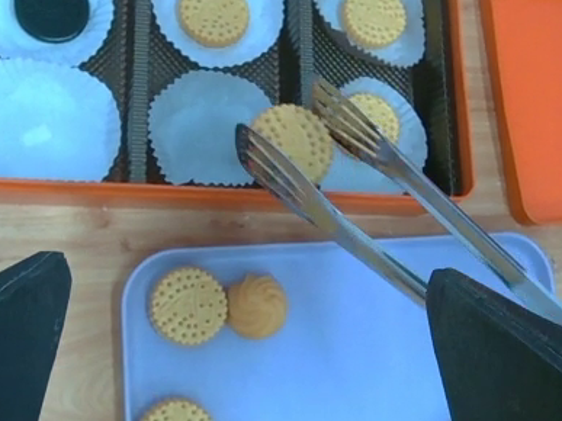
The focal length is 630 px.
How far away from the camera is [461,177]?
41.8 cm

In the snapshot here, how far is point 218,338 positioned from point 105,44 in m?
0.200

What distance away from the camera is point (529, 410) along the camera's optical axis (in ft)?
0.319

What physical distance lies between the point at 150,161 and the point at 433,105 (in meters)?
0.199

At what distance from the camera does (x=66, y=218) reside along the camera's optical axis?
0.382 metres

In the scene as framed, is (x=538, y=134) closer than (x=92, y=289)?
No

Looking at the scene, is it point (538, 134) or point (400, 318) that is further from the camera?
point (538, 134)

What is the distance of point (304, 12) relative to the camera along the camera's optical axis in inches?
15.86

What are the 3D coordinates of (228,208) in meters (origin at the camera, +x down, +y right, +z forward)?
(-0.002, -0.034, 0.400)

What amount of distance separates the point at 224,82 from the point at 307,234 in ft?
0.380

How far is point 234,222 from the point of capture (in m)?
0.415

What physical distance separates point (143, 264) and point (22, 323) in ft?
0.856

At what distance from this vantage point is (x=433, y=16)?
443 mm

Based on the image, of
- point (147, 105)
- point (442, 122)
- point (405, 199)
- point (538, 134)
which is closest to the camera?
point (147, 105)

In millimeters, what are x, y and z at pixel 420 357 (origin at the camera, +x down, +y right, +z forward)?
(100, 94, 435)

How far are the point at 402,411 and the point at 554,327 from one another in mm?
341

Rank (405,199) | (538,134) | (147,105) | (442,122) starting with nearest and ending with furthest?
(147,105), (405,199), (442,122), (538,134)

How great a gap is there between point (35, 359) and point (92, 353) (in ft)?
0.860

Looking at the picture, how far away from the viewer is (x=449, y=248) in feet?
1.486

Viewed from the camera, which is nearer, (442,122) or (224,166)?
(224,166)

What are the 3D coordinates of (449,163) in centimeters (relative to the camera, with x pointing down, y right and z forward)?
(-3.1, 11.1, 42.1)

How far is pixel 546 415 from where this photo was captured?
9.2cm

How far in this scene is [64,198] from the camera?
0.357 metres
